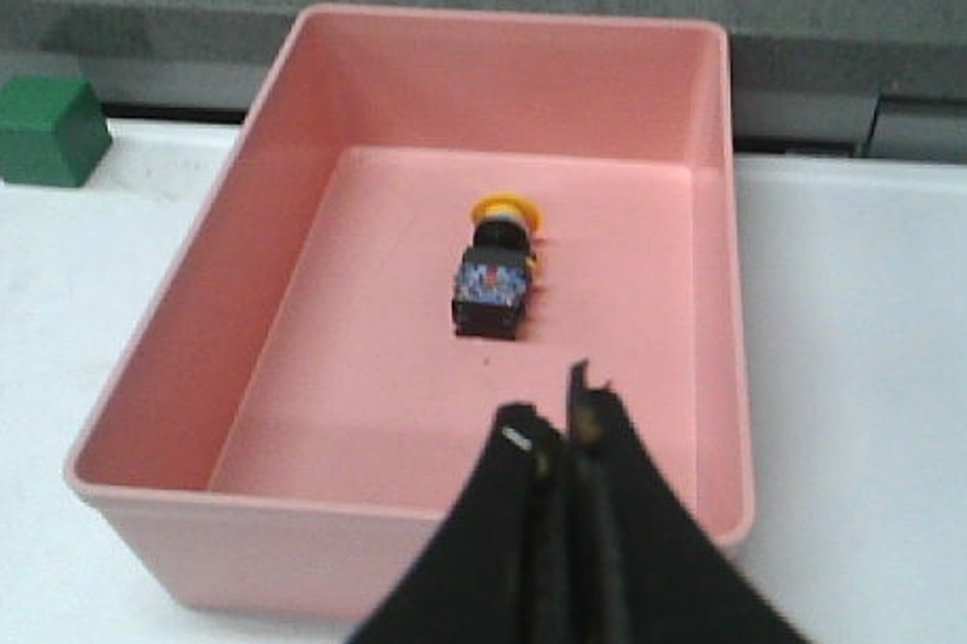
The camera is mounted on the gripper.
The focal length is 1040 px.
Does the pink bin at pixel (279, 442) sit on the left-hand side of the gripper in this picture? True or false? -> true
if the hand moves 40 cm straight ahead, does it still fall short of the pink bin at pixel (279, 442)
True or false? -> false
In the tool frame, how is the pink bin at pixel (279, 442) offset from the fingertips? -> left 12.7 cm, down 20.6 cm, forward 31.4 cm
